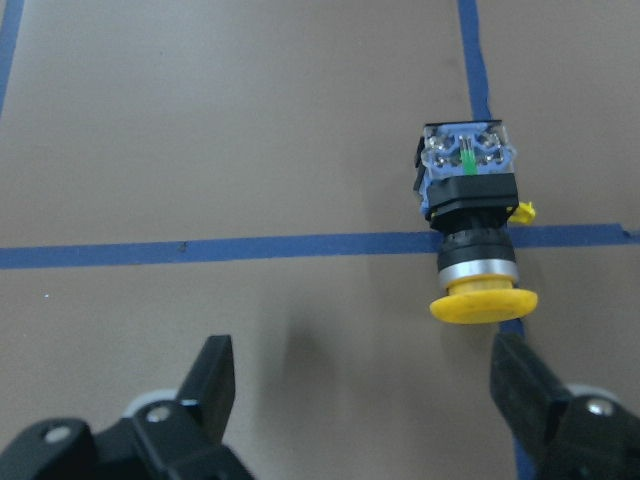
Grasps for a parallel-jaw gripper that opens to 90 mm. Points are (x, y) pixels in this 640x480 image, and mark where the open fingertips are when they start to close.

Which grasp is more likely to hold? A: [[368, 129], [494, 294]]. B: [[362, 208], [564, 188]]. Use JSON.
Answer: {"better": "B", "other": "finger_hits_object"}

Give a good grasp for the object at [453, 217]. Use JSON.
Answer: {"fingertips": [[392, 231], [546, 228]]}

